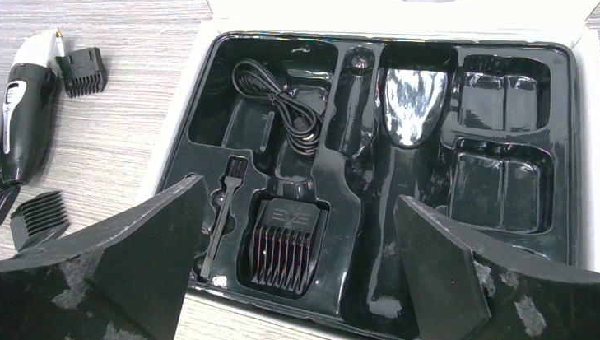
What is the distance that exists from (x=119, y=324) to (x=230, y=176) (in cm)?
16.1

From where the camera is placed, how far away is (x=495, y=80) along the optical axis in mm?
229

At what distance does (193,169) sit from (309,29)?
0.13 m

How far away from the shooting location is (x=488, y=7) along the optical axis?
0.754ft

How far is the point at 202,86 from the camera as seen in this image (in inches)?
10.73

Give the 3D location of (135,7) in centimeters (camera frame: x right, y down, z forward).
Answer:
(-19.1, -18.8, 40.5)

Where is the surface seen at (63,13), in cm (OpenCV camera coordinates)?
(-29.3, -19.4, 43.4)

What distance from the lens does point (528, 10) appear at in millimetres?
221

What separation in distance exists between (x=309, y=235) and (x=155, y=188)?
0.375ft

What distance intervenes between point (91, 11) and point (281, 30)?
0.964 feet

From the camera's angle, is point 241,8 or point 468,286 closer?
point 468,286

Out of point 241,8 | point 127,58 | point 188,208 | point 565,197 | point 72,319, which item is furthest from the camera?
point 127,58

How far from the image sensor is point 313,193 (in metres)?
0.23

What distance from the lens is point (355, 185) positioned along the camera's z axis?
22.4 centimetres

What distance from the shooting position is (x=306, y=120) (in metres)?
0.27

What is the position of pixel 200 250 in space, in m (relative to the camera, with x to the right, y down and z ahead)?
(-0.064, 0.052, 0.230)

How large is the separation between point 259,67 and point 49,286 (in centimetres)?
24.7

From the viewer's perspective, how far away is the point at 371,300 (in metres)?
0.21

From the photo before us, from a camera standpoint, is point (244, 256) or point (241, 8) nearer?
point (244, 256)

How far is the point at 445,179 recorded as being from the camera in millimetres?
225

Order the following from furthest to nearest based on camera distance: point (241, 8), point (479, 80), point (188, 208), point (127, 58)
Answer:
1. point (127, 58)
2. point (241, 8)
3. point (479, 80)
4. point (188, 208)

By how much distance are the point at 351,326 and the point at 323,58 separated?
7.44 inches
